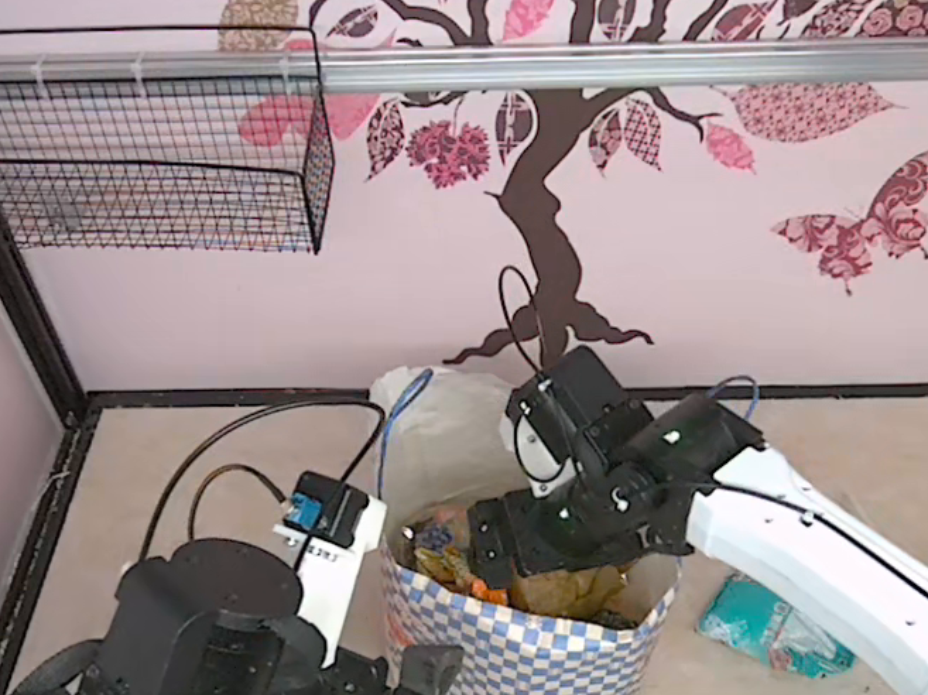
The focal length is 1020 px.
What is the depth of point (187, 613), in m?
0.395
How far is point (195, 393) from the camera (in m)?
1.245
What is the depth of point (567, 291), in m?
1.184
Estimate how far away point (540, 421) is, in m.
0.689
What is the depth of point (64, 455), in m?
1.259
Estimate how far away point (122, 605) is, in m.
0.413
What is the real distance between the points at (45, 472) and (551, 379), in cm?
82.2
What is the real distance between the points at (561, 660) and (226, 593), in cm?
38.4
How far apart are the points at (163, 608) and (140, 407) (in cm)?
93.5
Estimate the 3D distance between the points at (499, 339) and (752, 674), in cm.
50.1
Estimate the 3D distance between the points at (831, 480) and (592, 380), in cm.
57.7
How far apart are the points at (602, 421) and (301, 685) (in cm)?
26.6
